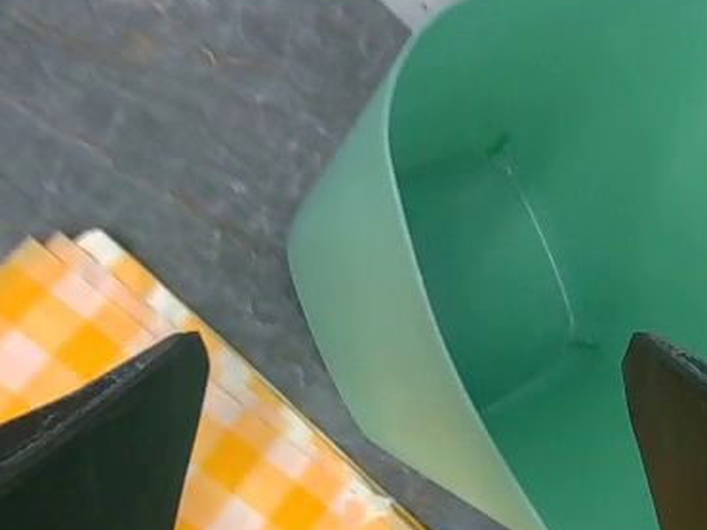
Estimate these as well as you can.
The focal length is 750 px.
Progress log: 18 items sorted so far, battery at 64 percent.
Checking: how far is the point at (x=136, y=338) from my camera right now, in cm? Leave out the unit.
43.7
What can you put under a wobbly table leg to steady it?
A folded piece of cardboard
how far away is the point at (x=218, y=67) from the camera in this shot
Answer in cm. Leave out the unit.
47.3
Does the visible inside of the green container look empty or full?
Empty
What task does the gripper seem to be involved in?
It seems to be handling or reaching for items around a green container and some checkered sheets.
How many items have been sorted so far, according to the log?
The log says 18 items have been sorted so far.
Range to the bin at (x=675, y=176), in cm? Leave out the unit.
36.7
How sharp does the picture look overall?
Somewhat soft and blurry
